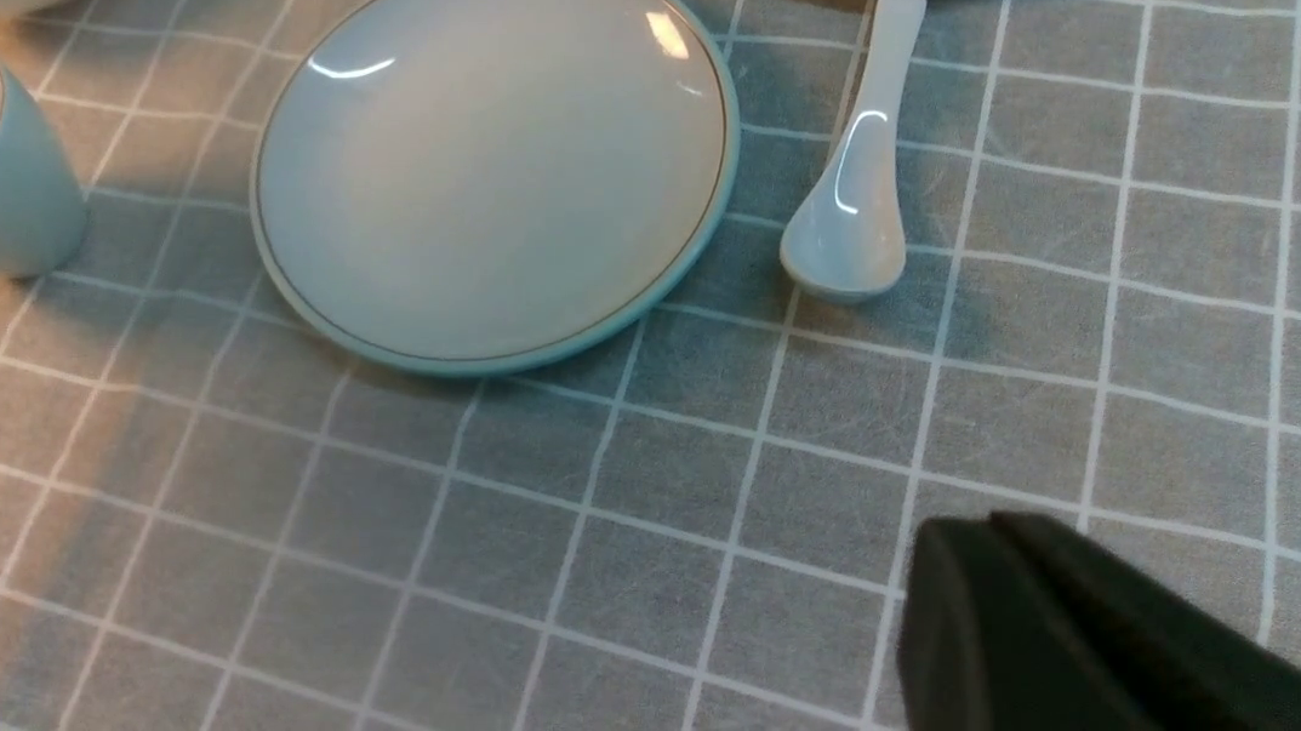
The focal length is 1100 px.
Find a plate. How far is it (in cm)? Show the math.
Position in the image: (491, 163)
Edges: (261, 255), (729, 75)
Size in the image = √((729 − 261)² + (255 − 75)²) = 501 px
Real size ≈ 18.3 cm
Depth = focal length × real size ÷ size in the image = 1100 × 18.3 ÷ 501 = 40.2 cm
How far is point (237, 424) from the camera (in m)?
0.393
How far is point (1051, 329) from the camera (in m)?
0.357
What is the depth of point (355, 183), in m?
0.419
